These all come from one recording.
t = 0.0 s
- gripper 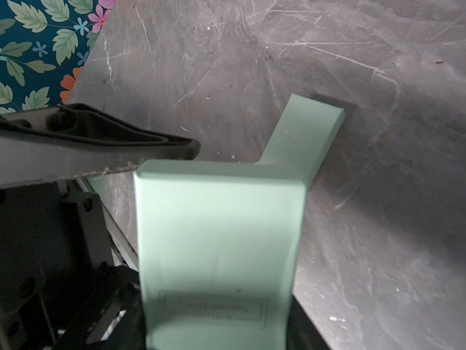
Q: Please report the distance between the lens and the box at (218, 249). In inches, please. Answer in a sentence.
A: From the lens, the box at (218, 249) is about 3.1 inches away.
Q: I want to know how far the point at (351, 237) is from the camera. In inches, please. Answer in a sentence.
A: Seen from the camera, the point at (351, 237) lies at a depth of 9.4 inches.
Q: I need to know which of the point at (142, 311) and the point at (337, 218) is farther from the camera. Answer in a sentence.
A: Comparing the point at (337, 218) and the point at (142, 311), the more distant object is the point at (337, 218).
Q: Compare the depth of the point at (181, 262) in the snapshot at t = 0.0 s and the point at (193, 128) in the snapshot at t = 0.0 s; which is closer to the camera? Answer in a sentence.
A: Out of the point at (181, 262) in the snapshot at t = 0.0 s and the point at (193, 128) in the snapshot at t = 0.0 s, closest to the camera is the point at (181, 262) in the snapshot at t = 0.0 s.
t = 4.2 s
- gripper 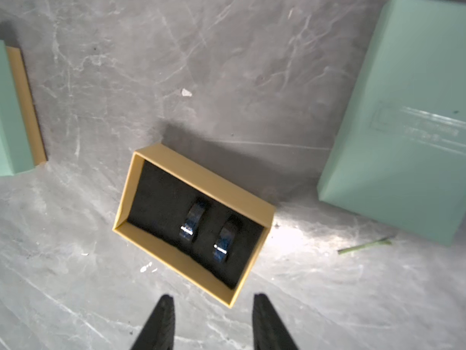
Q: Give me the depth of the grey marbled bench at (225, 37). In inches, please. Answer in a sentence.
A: The camera sees the grey marbled bench at (225, 37) at a depth of 5.0 inches.
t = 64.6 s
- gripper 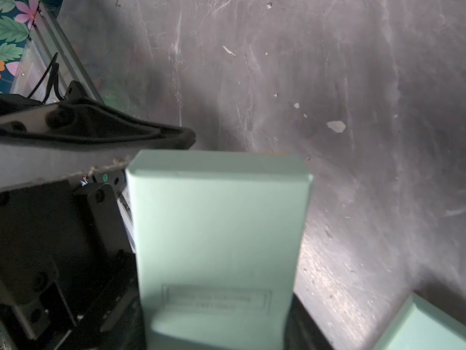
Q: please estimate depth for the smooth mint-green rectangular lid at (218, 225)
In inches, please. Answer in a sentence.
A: The estimated depth of the smooth mint-green rectangular lid at (218, 225) from the camera is 3.2 inches.
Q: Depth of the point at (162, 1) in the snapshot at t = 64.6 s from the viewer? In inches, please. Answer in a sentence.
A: Measured from the camera, the point at (162, 1) in the snapshot at t = 64.6 s is 11.8 inches away.
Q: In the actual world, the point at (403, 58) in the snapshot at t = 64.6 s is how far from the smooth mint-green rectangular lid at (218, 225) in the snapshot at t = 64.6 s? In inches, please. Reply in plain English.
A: Straight-line distance, the point at (403, 58) in the snapshot at t = 64.6 s to the smooth mint-green rectangular lid at (218, 225) in the snapshot at t = 64.6 s: 7.3 inches.
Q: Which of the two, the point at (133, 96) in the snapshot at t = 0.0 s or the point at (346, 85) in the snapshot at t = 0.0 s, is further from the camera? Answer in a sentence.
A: Comparing how far the point at (133, 96) in the snapshot at t = 0.0 s and the point at (346, 85) in the snapshot at t = 0.0 s are from the camera, the farther is the point at (133, 96) in the snapshot at t = 0.0 s.
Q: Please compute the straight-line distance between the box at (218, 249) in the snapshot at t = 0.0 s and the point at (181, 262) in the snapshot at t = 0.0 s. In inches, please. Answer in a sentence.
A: A string stretched from the box at (218, 249) in the snapshot at t = 0.0 s to the point at (181, 262) in the snapshot at t = 0.0 s would measure 0.5 inches.
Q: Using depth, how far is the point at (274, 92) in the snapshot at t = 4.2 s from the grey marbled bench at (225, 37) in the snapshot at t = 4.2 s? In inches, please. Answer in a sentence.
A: The point at (274, 92) in the snapshot at t = 4.2 s and the grey marbled bench at (225, 37) in the snapshot at t = 4.2 s sit about 1.4 inches from each other.
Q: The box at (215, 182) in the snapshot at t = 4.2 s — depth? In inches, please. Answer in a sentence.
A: The box at (215, 182) in the snapshot at t = 4.2 s has a depth from the camera of 5.4 inches.
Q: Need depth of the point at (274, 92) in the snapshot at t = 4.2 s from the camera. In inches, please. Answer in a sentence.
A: The picture puts the point at (274, 92) in the snapshot at t = 4.2 s at a depth of 5.1 inches.
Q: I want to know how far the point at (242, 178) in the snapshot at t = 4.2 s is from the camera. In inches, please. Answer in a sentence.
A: The point at (242, 178) in the snapshot at t = 4.2 s sits 5.6 inches from the camera.
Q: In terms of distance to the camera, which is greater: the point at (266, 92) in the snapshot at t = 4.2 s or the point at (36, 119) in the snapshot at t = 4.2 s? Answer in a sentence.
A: Comparing how far the point at (266, 92) in the snapshot at t = 4.2 s and the point at (36, 119) in the snapshot at t = 4.2 s are from the camera, the farther is the point at (36, 119) in the snapshot at t = 4.2 s.
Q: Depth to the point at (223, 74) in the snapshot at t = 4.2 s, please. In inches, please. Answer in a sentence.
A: The distance from the camera to the point at (223, 74) in the snapshot at t = 4.2 s is 5.2 inches.
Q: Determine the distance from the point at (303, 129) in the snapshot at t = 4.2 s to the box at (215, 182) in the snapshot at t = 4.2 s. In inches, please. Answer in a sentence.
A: The actual distance between the point at (303, 129) in the snapshot at t = 4.2 s and the box at (215, 182) in the snapshot at t = 4.2 s is close to 2.0 inches.
